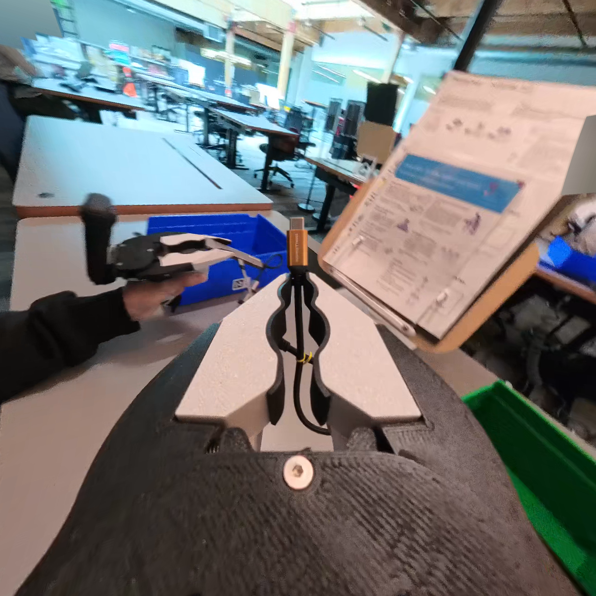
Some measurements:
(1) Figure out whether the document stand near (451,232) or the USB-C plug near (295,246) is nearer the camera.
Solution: the USB-C plug
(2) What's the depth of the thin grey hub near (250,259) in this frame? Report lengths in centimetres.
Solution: 42 cm
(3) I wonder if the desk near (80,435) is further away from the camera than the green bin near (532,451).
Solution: no
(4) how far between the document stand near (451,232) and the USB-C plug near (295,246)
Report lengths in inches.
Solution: 16 in
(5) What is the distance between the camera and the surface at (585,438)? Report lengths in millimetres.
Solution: 1347 mm
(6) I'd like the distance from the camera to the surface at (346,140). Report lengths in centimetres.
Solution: 420 cm
